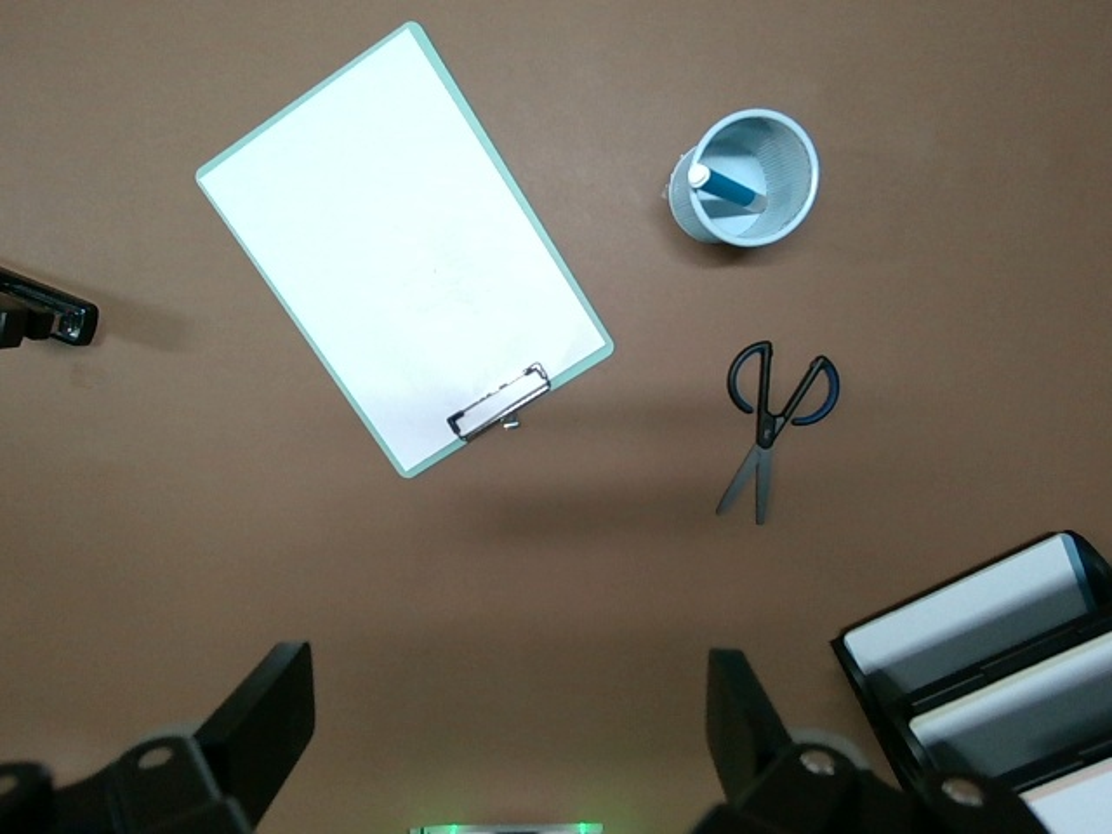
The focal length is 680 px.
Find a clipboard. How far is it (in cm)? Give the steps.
Position in the image: (402, 245)
Edges: (303, 333), (517, 185)
Span in the image = √((517 − 303)² + (333 − 185)²) = 260 px
True span ≈ 22.2 cm
Distance = focal length × true span ÷ span in the image = 680 × 22.2 ÷ 260 = 58.1 cm
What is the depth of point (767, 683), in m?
0.64
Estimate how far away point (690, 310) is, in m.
0.57
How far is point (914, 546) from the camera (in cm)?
61.3
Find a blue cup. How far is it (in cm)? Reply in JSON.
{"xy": [774, 148], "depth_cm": 49.8}
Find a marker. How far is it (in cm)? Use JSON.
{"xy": [727, 188], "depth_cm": 48.0}
